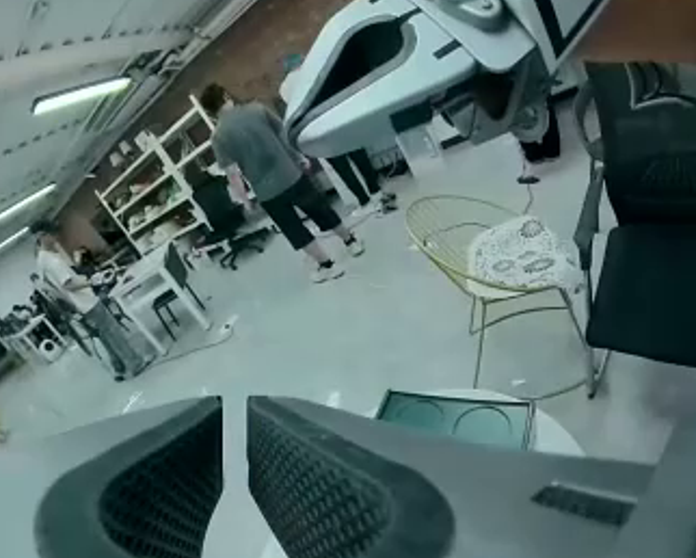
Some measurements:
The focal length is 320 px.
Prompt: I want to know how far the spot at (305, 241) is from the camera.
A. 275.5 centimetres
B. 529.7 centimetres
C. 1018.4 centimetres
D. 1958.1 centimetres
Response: A.

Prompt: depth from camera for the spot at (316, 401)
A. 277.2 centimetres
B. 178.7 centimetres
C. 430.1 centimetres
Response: B.

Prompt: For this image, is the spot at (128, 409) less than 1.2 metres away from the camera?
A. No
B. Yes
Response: A.

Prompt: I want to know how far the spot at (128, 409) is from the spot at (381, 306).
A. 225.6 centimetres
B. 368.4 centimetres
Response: A.

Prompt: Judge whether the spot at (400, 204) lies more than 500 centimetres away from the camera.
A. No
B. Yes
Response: A.

